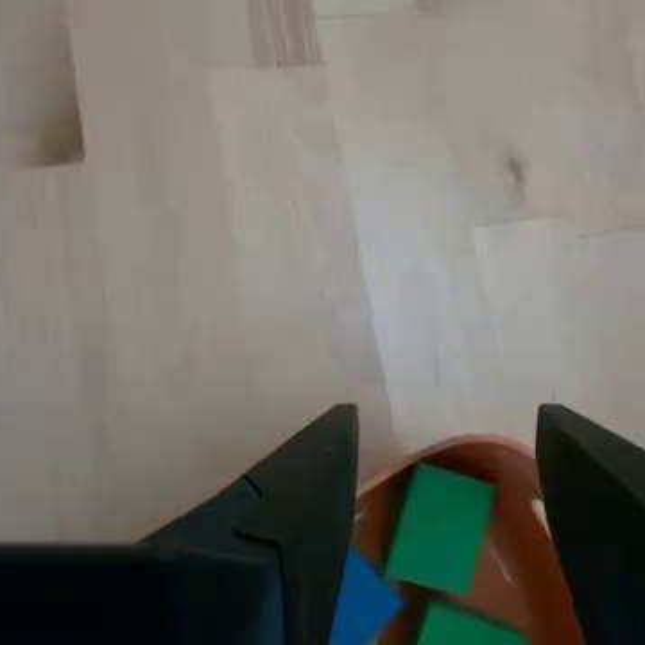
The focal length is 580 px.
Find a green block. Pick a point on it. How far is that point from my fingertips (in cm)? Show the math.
Where the fingertips would meet: pixel (449, 423), depth: about 10.9 cm
Green block: pixel (438, 538), depth: about 19.9 cm
Ahead = object depth - fingertip depth = 19.9 - 10.9 = 9.0 cm
Right of the fingertips: about 0.5 cm
Down from the fingertips: about 5.5 cm
Distance = sqrt(ahead^2 + right^2 + down^2) = sqrt(9.0^2 + 0.5^2 + 5.5^2) = 10.6 cm
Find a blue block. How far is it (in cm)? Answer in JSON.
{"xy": [366, 599], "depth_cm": 18.7}
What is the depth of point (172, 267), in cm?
21.1
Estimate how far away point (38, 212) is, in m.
0.205
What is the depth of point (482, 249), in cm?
23.5
